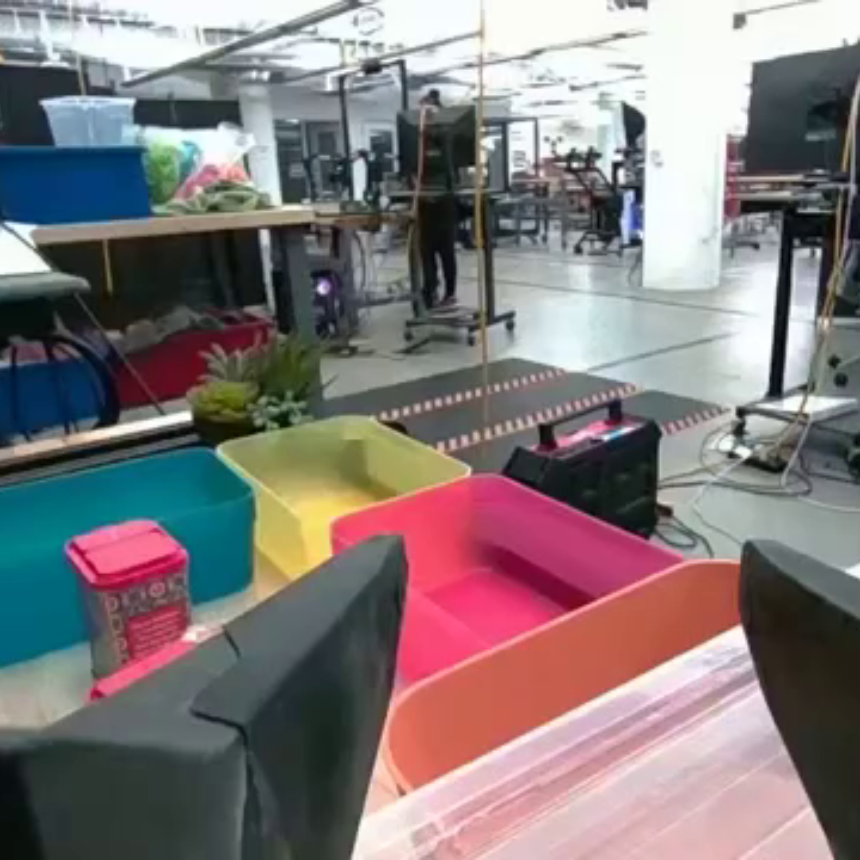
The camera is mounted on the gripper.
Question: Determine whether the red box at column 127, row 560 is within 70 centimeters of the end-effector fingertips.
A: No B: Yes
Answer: B

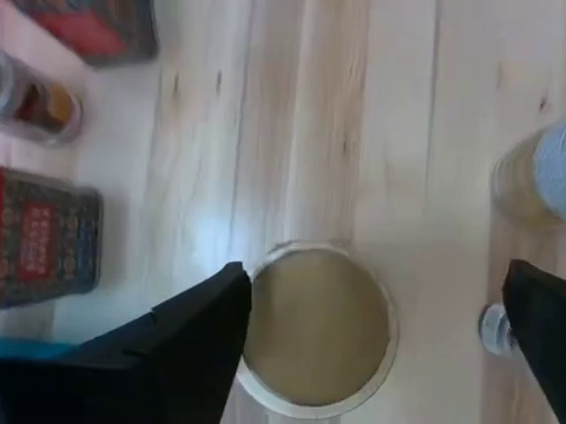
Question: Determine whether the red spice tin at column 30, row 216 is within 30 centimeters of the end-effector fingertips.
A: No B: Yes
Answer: B

